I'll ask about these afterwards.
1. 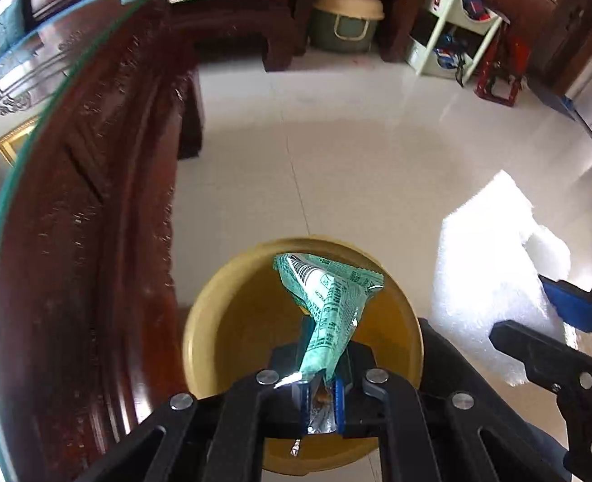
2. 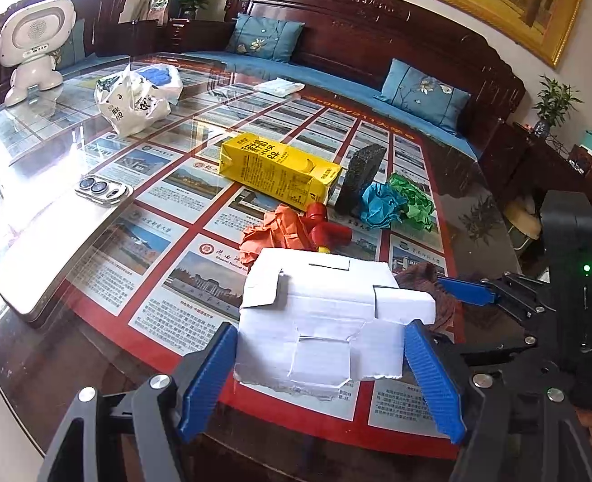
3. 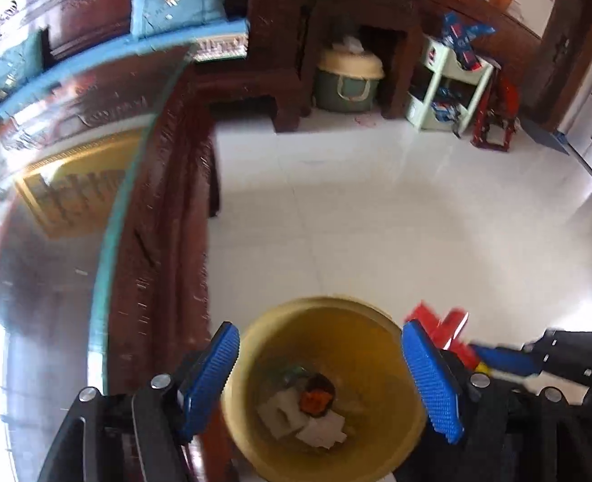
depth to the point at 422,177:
1.070m
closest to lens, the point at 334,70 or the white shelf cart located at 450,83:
the point at 334,70
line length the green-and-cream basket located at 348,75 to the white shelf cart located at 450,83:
0.696m
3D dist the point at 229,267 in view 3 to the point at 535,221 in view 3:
1.415m
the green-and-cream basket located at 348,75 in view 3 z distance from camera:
1.105m
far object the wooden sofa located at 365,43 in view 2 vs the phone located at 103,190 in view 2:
the wooden sofa
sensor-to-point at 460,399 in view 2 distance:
0.059m
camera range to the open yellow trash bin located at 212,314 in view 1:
0.333m
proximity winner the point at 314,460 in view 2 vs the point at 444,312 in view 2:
the point at 314,460 in view 2
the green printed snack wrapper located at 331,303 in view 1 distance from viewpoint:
0.092m
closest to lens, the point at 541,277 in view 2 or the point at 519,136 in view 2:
the point at 519,136 in view 2
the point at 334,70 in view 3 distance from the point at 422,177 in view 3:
0.628m
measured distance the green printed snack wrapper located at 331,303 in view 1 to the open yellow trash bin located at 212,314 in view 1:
0.278m
